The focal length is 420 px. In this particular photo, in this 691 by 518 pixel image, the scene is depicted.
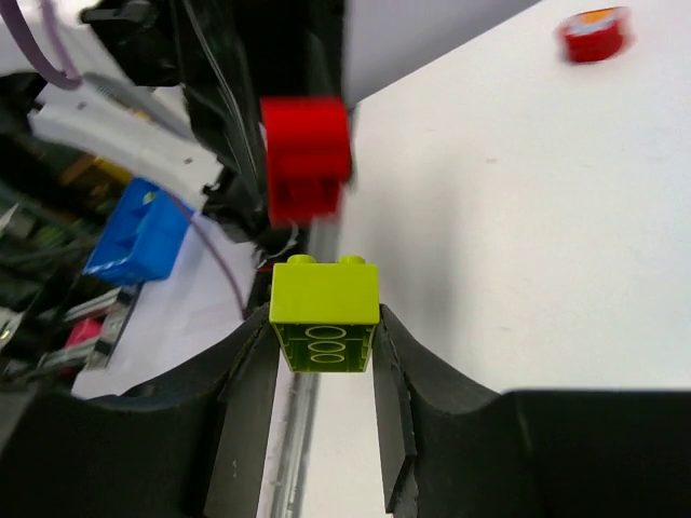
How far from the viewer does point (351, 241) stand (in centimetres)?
54.6

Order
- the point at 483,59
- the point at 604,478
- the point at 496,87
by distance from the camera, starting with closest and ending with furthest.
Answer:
the point at 604,478, the point at 496,87, the point at 483,59

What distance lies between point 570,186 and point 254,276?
0.431 meters

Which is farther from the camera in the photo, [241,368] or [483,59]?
[483,59]

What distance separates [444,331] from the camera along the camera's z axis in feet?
1.302

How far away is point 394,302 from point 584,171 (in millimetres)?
222

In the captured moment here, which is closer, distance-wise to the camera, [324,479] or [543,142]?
[324,479]

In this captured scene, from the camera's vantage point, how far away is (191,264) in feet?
2.607

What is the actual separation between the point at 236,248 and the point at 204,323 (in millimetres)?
136

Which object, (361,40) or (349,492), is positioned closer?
(349,492)

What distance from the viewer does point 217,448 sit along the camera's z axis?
7.2 cm

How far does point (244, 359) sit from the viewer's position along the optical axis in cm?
9.3

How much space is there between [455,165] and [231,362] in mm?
455

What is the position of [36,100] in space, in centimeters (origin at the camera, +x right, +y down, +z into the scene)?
(-31.9, -16.9, 43.0)

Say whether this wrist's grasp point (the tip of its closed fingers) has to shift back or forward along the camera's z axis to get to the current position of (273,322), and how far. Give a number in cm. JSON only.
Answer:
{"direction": "back", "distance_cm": 2.8}

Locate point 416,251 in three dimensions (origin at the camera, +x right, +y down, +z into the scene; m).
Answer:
(0.078, -0.015, 0.468)

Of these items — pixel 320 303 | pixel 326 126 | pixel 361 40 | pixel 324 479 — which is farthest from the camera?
pixel 361 40

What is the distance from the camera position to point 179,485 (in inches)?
2.44

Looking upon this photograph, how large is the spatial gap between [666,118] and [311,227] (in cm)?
41.6

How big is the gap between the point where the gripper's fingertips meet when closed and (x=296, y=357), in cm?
2.2

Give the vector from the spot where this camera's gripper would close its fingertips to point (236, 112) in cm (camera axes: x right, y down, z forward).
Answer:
(-4.1, -8.3, 3.3)

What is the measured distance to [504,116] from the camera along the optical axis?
1.602ft

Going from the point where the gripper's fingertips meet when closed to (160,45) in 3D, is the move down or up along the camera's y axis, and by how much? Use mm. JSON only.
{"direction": "up", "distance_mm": 169}

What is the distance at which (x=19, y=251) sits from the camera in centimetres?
276.6

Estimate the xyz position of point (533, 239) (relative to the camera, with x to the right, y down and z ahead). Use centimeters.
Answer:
(17.3, -2.4, 38.7)

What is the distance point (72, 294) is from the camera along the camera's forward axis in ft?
5.966

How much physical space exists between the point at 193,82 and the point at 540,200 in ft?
1.076
